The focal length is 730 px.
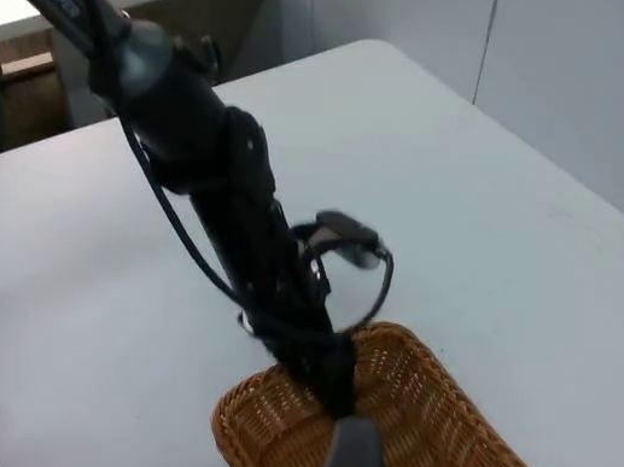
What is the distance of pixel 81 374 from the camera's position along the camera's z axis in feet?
2.14

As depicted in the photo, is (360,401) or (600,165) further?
(600,165)

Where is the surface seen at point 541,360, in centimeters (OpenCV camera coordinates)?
(21.6, 12.0, 68.8)

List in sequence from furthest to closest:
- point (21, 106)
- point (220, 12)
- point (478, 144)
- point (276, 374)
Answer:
point (21, 106) > point (220, 12) > point (478, 144) > point (276, 374)

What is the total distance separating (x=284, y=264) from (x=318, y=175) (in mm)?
355

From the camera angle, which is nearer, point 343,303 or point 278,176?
point 343,303

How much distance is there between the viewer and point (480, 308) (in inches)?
28.83

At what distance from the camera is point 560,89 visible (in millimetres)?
869

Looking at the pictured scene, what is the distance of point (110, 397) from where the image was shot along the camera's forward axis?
0.64m

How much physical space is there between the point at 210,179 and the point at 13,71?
2.06 m

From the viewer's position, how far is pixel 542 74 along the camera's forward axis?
887 mm

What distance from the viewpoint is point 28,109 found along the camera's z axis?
86.65 inches

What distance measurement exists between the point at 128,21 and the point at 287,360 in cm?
27.7

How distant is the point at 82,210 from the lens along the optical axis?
80.7 cm

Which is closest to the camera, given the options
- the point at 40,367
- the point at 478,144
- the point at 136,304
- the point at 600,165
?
the point at 40,367

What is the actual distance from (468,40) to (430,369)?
1.753ft

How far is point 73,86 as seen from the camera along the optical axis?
125.7 cm

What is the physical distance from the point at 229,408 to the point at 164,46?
0.28 meters

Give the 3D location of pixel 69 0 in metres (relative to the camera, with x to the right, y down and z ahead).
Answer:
(-0.129, -0.124, 0.404)

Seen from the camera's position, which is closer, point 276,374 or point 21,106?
point 276,374

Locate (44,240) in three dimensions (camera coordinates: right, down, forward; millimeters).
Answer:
(-277, 8, 771)

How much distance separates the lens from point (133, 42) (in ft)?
1.42

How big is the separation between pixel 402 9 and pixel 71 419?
732 mm
